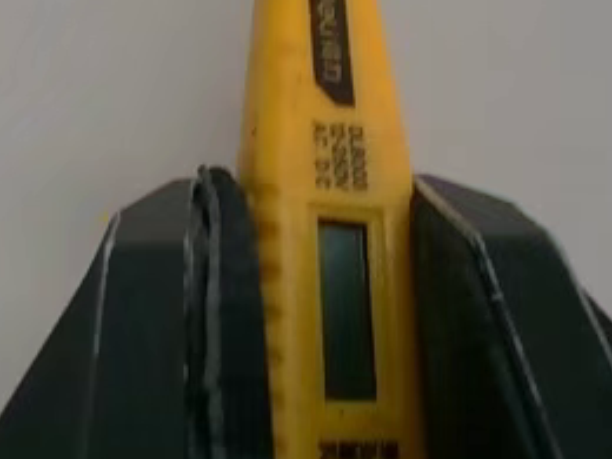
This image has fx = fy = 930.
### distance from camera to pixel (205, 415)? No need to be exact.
6 cm.

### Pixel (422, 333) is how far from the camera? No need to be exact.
8 cm.

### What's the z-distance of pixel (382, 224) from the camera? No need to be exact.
9 cm.

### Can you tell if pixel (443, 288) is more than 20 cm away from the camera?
Nope.

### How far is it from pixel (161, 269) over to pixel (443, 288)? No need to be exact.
2 cm.

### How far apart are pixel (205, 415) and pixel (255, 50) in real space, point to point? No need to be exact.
5 cm.

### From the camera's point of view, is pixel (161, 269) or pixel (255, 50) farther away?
Pixel (255, 50).

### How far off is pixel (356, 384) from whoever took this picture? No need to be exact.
8 cm.

